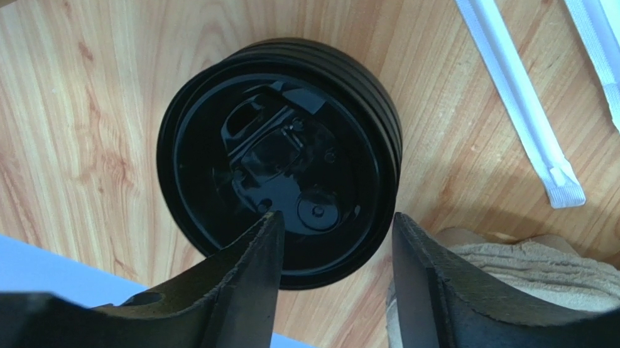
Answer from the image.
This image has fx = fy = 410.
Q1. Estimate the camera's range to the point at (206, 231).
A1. 6.3 in, roughly.

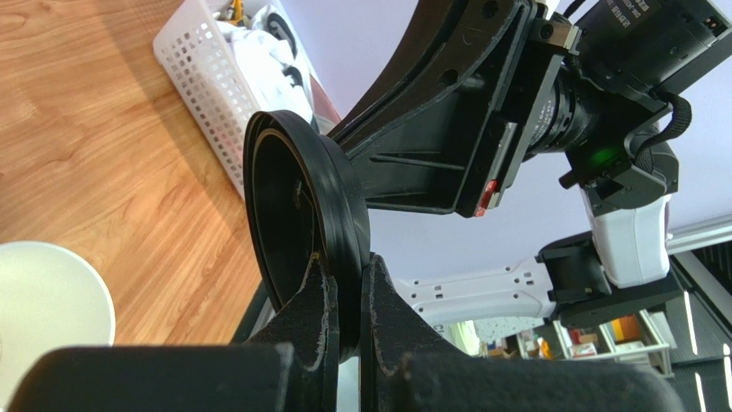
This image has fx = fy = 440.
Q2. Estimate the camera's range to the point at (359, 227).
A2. 5.0 in, roughly.

